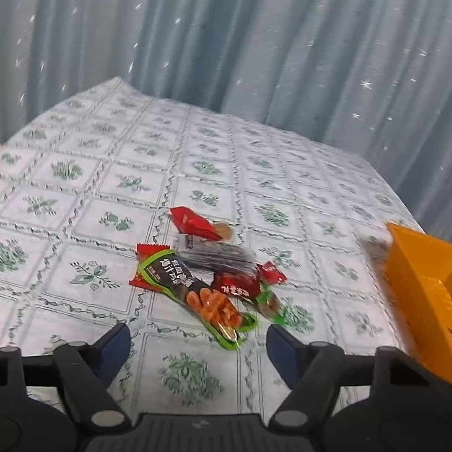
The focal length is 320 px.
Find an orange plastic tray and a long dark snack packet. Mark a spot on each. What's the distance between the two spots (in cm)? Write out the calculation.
Orange plastic tray: at (442, 293), depth ≈ 41.5 cm
Long dark snack packet: at (162, 270), depth ≈ 28.8 cm
Offset in the image plane ≈ 45.1 cm
Depth offset = 41.5 - 28.8 = 12.7 cm
Straight-line distance = √(offset in the image plane² + depth offset²) = √(45.1² + 12.7²) = 46.9 cm
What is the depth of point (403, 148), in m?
0.86
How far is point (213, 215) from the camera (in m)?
0.41
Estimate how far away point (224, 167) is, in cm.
51.2
